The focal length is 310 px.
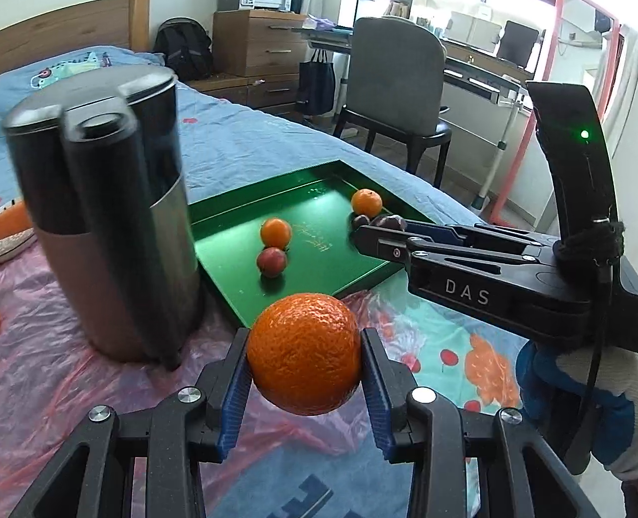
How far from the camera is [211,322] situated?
0.29 metres

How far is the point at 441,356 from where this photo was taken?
0.969 feet

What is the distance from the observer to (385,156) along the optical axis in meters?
1.88

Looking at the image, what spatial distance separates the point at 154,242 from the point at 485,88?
1239 millimetres

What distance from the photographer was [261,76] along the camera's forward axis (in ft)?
5.18

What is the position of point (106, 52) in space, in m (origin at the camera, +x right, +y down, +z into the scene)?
(-0.919, -0.915, 0.875)

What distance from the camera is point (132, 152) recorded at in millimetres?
96

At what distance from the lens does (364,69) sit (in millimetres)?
1060

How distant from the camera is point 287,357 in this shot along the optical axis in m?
0.09

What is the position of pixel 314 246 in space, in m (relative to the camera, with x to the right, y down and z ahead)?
(-0.006, -0.016, 0.391)

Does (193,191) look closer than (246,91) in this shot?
Yes

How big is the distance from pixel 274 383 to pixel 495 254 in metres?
0.11

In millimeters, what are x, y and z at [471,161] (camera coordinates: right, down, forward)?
(890, -559, 1563)

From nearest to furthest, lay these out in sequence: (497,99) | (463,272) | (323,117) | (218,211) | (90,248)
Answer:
(463,272), (90,248), (218,211), (497,99), (323,117)

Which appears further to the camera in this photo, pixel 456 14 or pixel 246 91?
pixel 246 91

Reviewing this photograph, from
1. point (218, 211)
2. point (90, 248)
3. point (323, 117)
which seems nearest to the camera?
point (90, 248)

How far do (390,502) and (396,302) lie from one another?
0.21 meters

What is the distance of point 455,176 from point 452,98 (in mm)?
481

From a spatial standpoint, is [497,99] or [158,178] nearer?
[158,178]

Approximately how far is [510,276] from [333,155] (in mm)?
534

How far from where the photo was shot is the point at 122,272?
0.12 meters

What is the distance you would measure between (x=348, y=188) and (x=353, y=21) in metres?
1.83

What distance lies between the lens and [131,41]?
1114 millimetres
